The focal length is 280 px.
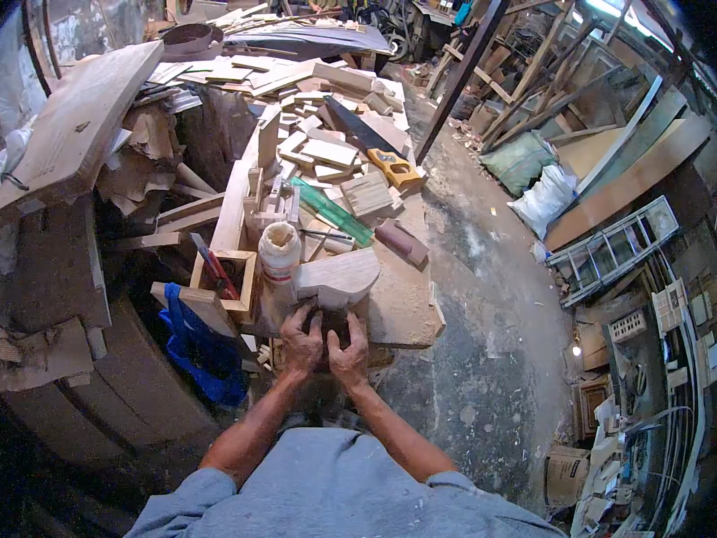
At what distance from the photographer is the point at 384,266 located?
2.103 feet

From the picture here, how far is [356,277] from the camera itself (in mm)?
500

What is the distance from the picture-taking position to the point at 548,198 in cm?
193.2

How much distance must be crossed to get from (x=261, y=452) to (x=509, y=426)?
1.782 metres

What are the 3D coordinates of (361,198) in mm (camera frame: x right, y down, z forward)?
(9, -173, 659)

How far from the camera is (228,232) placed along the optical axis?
0.492m

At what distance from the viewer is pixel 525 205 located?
2.121m

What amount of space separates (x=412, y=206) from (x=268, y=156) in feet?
1.316

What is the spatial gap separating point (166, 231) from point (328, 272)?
22.03 inches

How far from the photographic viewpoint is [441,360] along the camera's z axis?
5.052 ft

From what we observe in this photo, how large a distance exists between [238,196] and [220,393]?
18.30 inches

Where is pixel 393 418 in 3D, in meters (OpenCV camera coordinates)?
(0.061, 0.248, 0.407)

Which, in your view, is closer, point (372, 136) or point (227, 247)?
point (227, 247)

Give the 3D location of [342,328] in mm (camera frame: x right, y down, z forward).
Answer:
(-30, 118, 540)

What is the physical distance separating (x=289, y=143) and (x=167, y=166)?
0.415m

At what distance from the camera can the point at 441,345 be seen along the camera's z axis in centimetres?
160.0

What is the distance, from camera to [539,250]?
84.06 inches

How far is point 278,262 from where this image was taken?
472 millimetres

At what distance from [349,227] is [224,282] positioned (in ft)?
1.048
